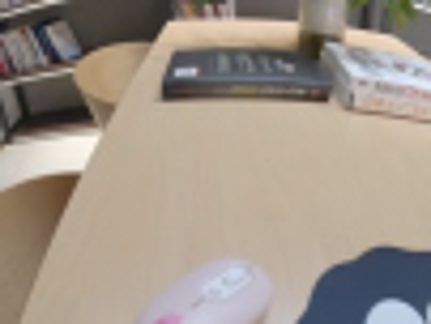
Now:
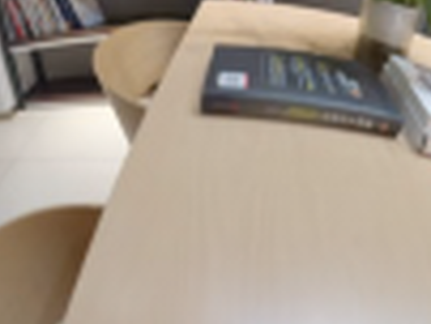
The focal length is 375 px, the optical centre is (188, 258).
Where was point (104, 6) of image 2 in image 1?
[80, 39]
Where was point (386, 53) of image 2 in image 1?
[322, 42]
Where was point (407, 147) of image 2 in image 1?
[338, 106]
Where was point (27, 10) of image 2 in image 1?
[10, 48]
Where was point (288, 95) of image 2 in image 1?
[231, 77]
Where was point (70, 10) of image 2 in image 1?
[49, 44]
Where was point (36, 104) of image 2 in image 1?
[21, 138]
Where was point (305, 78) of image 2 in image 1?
[246, 65]
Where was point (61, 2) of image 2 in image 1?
[40, 36]
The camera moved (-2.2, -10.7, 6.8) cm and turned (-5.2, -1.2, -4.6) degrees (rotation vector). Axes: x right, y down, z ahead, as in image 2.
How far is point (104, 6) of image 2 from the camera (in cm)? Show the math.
In image 1: (80, 39)
Lens distortion: too large to triangulate
Depth by eye ~ 171.7 cm
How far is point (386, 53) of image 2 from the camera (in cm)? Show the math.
In image 1: (322, 42)
Lens distortion: too large to triangulate
Depth by eye ~ 49.1 cm
